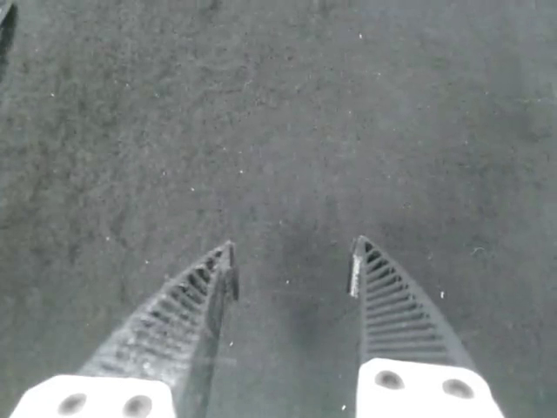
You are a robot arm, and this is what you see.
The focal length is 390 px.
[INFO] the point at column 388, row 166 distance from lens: 16.7 cm
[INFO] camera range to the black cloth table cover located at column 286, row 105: 17.2 cm
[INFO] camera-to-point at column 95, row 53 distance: 17.6 cm
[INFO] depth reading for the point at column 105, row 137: 16.7 cm
